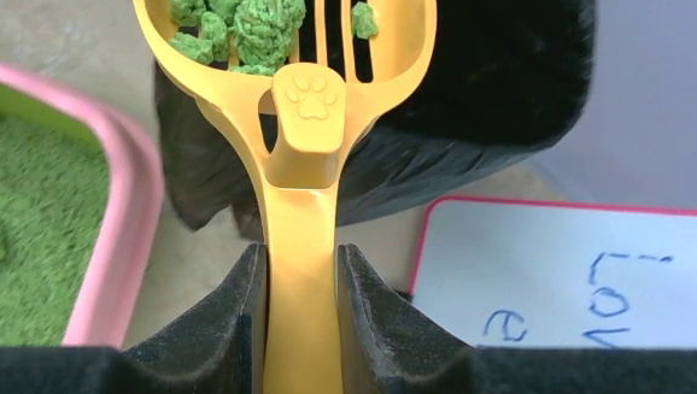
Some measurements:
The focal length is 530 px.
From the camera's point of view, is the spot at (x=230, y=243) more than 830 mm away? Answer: nope
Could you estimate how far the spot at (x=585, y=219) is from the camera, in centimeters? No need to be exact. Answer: Around 52 cm.
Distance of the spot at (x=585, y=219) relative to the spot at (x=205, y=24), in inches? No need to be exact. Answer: 18 in or so.
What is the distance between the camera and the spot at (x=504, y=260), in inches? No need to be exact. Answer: About 21 in.
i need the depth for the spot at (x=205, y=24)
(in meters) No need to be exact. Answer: I'd say 0.17 m.
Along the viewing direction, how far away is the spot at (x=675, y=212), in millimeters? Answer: Around 488 mm.
